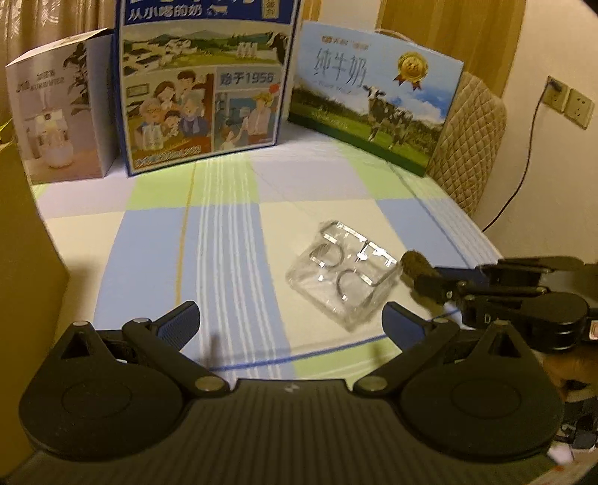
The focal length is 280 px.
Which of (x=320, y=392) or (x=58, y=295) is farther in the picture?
(x=58, y=295)

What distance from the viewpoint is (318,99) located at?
44.6 cm

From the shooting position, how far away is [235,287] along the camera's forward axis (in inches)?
8.47

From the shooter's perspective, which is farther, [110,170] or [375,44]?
[375,44]

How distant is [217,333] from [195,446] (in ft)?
0.49

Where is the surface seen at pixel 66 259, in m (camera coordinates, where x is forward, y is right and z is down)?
(0.198, -0.211, 0.022)

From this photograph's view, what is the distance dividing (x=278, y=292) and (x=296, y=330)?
0.04m

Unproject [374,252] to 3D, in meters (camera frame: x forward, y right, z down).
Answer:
(0.269, 0.083, 0.016)

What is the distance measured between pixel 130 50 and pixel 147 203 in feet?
0.56

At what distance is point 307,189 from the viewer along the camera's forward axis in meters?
0.34

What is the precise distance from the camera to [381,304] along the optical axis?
0.22m

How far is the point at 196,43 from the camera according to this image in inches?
9.56

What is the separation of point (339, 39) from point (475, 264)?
1.276 feet

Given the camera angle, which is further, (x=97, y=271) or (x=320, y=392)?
(x=97, y=271)

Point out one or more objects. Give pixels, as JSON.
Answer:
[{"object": "brown cardboard box", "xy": [22, 269]}, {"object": "white humidifier box", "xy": [60, 112]}, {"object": "clear plastic box", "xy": [341, 274]}]

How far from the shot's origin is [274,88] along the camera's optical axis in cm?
34.4

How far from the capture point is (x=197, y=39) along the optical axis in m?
0.24

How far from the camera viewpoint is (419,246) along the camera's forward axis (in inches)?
11.27
